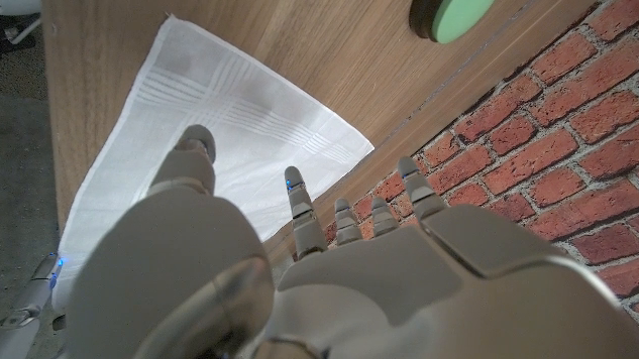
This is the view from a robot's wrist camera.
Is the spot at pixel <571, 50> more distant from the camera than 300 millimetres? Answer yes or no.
yes
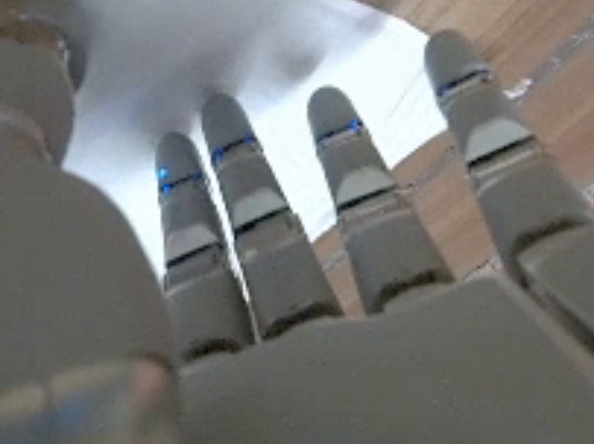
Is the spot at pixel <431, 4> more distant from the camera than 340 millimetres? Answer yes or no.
no
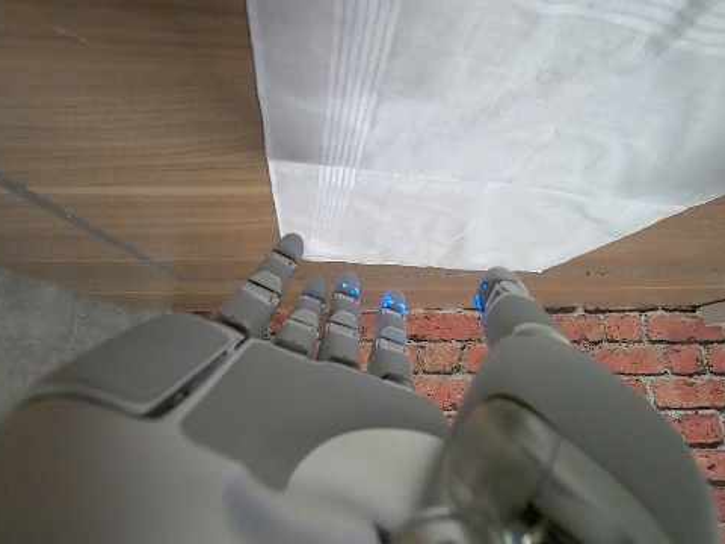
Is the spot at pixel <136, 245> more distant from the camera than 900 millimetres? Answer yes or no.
no
